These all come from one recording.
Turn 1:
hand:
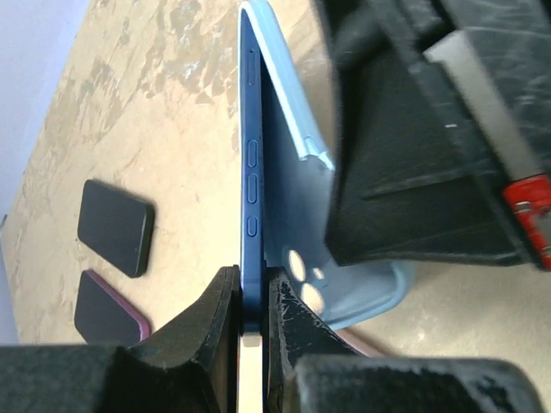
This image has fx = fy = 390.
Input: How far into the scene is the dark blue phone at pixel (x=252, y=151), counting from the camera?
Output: Approximately 0.132 meters.
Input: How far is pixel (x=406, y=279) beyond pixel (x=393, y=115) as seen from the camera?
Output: Approximately 0.064 meters.
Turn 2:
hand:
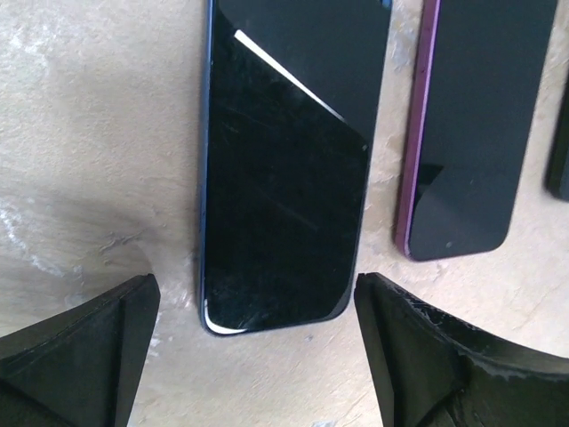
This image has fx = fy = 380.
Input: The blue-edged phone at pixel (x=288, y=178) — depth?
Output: Approximately 0.150 meters.
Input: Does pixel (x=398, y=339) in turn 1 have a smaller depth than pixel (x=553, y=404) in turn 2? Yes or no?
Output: No.
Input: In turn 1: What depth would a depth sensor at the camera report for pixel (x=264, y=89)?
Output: Approximately 0.157 meters.
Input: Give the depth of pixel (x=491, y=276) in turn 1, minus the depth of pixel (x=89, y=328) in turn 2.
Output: 0.075 meters.
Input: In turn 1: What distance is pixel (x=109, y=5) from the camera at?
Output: Approximately 0.426 meters.
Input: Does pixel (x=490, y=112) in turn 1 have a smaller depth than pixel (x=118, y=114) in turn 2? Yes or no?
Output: Yes.
